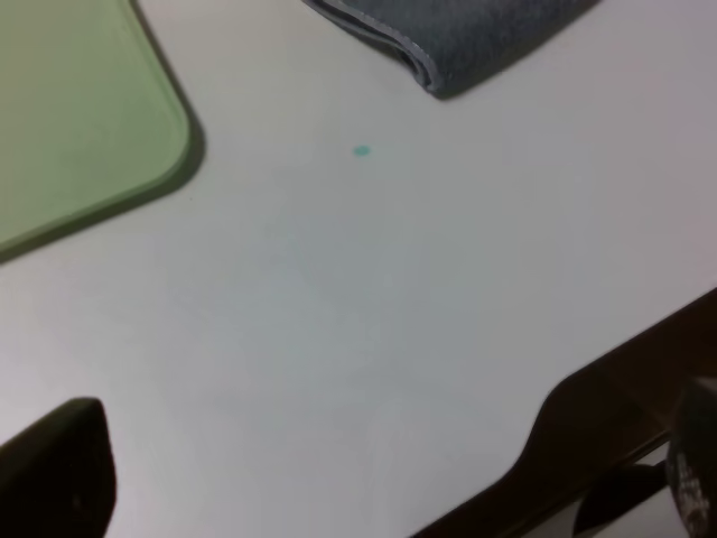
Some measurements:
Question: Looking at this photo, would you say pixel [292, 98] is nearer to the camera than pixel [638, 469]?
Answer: no

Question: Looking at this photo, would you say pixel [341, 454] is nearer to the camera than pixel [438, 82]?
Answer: yes

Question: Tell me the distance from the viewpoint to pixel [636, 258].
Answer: 37.6 centimetres

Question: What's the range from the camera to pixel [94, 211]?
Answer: 37.1 centimetres

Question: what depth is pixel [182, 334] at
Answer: 35.0 centimetres

